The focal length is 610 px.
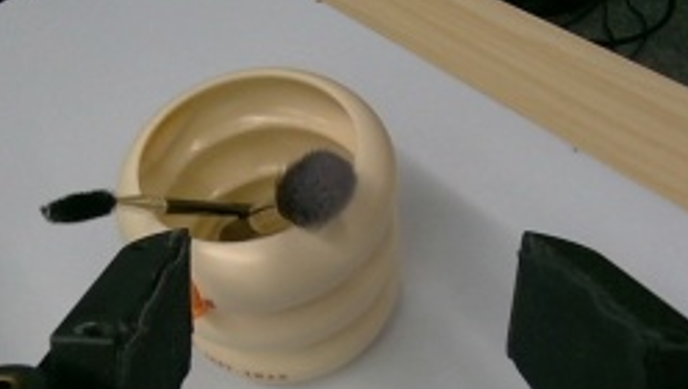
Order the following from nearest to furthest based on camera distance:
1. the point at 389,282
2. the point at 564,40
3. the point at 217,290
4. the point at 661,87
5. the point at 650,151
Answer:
the point at 217,290
the point at 389,282
the point at 650,151
the point at 661,87
the point at 564,40

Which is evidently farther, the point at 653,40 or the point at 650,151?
the point at 653,40

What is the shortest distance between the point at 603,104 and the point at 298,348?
0.255 metres

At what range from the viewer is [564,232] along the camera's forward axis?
0.977 feet

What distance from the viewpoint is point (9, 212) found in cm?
33.6

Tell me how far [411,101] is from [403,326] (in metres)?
0.143

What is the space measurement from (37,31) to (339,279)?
35.8cm

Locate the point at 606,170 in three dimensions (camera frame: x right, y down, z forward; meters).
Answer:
(0.132, -0.011, 0.319)

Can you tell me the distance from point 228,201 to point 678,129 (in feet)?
0.862

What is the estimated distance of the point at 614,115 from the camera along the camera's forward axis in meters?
0.373

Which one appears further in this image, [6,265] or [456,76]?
[456,76]

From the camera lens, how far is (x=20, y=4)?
0.462 m

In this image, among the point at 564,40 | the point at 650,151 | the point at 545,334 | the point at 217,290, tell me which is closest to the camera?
the point at 545,334

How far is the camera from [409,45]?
42.6cm

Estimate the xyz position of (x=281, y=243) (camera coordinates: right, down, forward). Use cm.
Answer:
(-2.0, 1.5, 18.6)

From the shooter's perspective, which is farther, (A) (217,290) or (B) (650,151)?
(B) (650,151)

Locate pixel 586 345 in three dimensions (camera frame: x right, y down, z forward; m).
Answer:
(0.032, 0.020, 0.081)

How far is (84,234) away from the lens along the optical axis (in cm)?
32.0

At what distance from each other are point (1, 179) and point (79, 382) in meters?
0.339

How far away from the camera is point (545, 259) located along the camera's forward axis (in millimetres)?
91

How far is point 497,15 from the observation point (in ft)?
1.431

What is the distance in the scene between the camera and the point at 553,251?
0.299ft

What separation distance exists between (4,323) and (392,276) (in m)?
0.200
